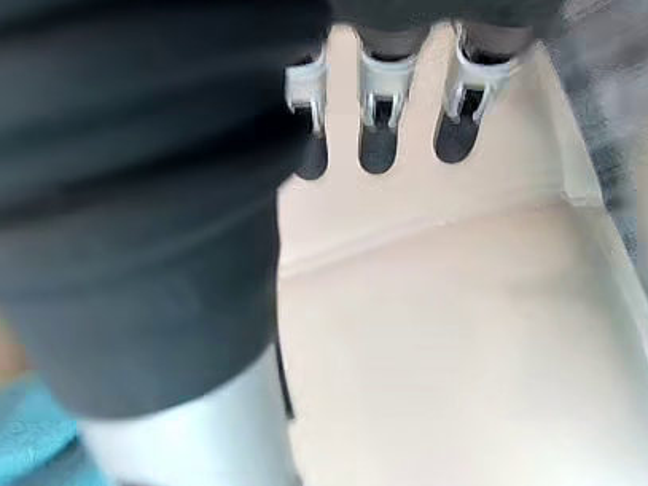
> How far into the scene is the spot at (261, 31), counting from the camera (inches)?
Depth: 2.3 inches.
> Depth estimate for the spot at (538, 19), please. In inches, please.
3.8 inches.
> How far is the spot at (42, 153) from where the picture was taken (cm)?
That's 5.3 centimeters.
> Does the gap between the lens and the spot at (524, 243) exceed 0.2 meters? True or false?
True
